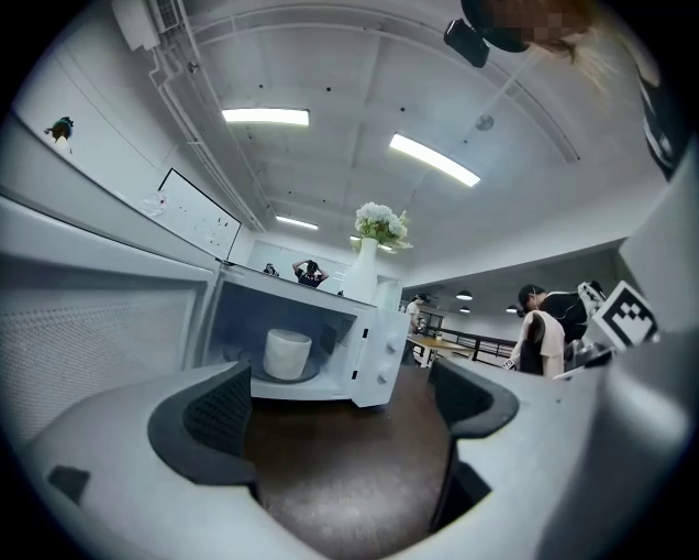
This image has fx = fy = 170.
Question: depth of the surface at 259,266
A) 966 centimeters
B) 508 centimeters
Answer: B

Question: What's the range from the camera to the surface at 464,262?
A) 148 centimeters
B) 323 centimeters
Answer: B

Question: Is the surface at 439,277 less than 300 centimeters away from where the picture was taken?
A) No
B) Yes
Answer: A

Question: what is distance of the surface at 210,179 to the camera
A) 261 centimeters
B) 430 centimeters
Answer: A

